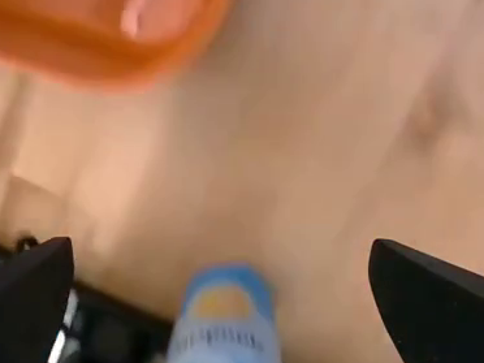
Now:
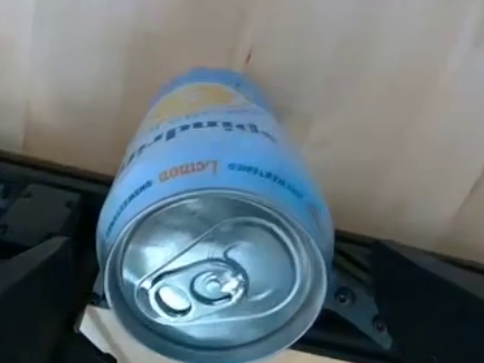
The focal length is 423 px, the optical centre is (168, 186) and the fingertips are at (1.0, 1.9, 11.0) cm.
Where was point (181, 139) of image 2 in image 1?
[217, 349]
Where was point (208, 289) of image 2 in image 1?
out of view
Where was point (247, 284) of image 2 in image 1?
out of view
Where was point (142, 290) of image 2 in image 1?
out of view
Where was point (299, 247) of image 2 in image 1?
out of view
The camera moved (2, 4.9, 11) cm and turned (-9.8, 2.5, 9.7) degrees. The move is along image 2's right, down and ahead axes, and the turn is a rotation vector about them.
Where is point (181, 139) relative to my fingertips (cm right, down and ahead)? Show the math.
Same point in image 1: (217, 349)
Lens distortion: small
Corrected for the turn = (217, 349) rotated by (9.8, -2.5, -9.7) degrees = (216, 262)
Parallax in y = 262 - 139 = 123 px
Pixels from centre = 262 - 186 = 76 px
Depth = (focal length * move down - pixels from centre * move ahead) / parallax = (423 * 4.9 - 76 * 11) / 123 = (2072.7 - 836) / 123 = 1236.7 / 123 = 10.1 cm
Right of the camera = (x - centre x) * depth / focal length = (181 - 168) * 10.1 / 423 = 0.3 cm
Down from the camera = (y - centre y) * depth / focal length = (139 - 186) * 10.1 / 423 = -1.1 cm
From the fingertips = (right, down, depth) - fingertips = (0.3, -1.1, 10.1) - (1.0, 1.9, 11.0) = (-0.7, -3.0, -0.9) cm
Is that point where the fingertips would close? no
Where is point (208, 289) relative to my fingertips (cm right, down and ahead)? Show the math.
Same point in image 1: out of view, so can't triangulate
Estimated depth ≈ 10.1 cm
Right of the camera = (x - centre x) * depth / focal length = (208 - 168) * 10.1 / 423 = 1.0 cm
Down from the camera = (y - centre y) * depth / focal length = (289 - 186) * 10.1 / 423 = 2.5 cm
From the fingertips = (right, down, depth) - fingertips = (1.0, 2.5, 10.1) - (1.0, 1.9, 11.0) = (0.0, 0.6, -0.9) cm
Is that point where the fingertips would close? yes
